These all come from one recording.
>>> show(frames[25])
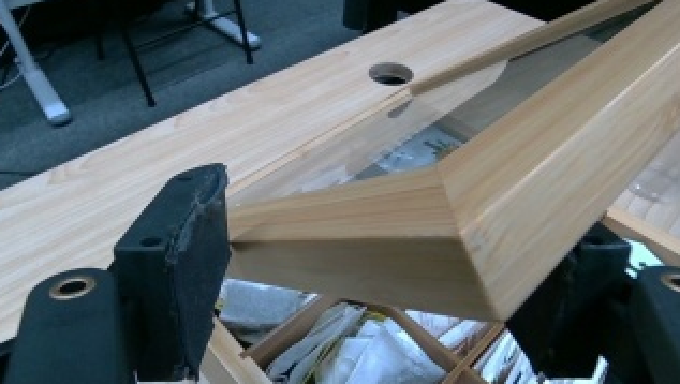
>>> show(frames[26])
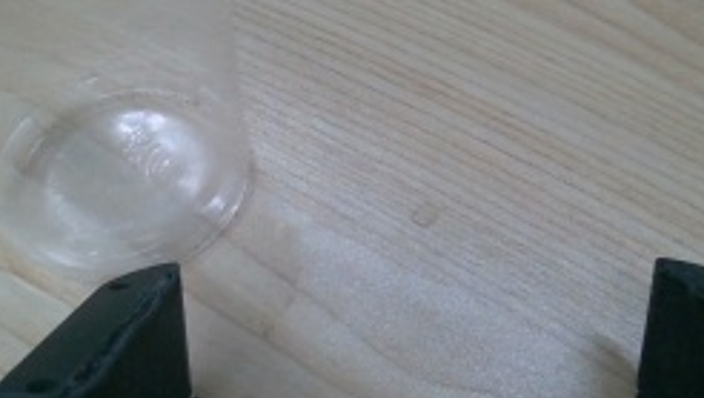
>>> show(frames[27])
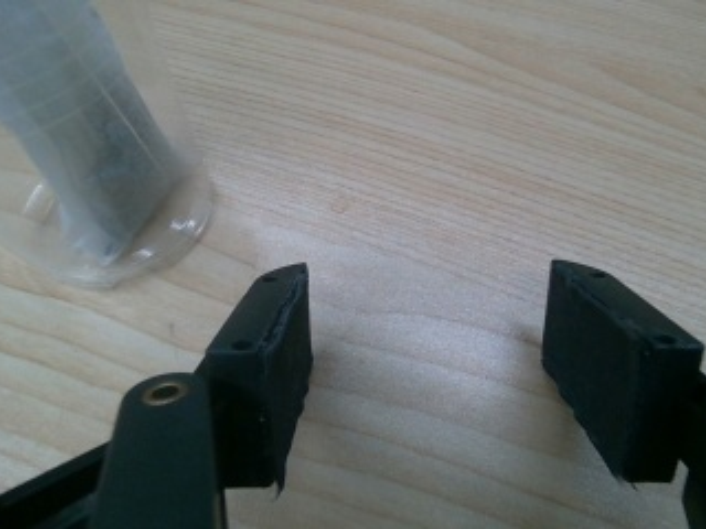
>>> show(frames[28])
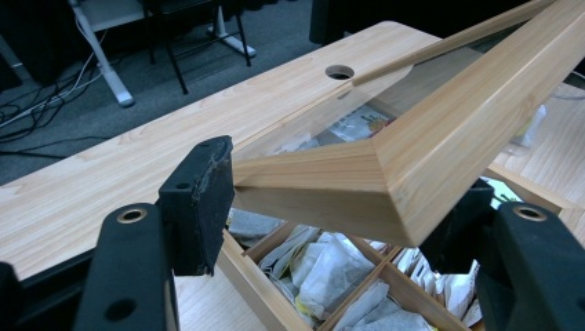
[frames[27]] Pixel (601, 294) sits 7.5 cm from the camera.
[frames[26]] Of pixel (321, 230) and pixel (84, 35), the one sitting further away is pixel (84, 35).
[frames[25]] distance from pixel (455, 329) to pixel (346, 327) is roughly 5.4 cm
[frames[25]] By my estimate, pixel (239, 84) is 178.3 cm from the camera.
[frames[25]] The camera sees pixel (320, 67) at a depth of 53.5 cm.
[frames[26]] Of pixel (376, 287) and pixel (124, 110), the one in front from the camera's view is pixel (376, 287).
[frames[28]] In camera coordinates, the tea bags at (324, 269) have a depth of 21.0 cm.
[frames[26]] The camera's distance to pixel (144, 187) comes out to 12.3 cm.
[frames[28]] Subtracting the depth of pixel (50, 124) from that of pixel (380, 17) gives -28.7 cm.
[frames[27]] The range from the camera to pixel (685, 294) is 11.0 cm.
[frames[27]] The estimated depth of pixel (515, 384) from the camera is 10.2 cm.
